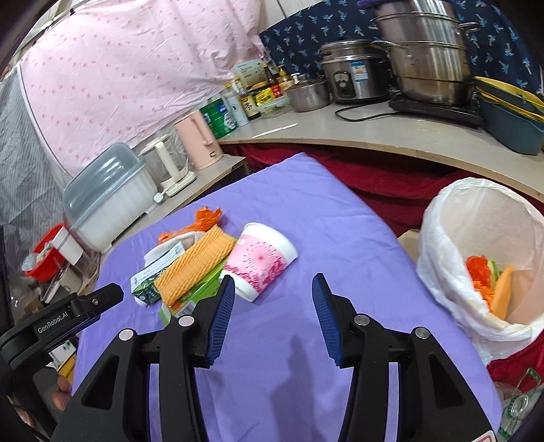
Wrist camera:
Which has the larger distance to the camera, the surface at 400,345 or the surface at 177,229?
the surface at 177,229
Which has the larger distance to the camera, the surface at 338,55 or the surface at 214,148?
the surface at 214,148
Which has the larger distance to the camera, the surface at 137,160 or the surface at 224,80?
the surface at 224,80
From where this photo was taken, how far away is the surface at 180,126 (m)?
0.722 m
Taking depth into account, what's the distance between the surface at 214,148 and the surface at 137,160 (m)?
0.328 m
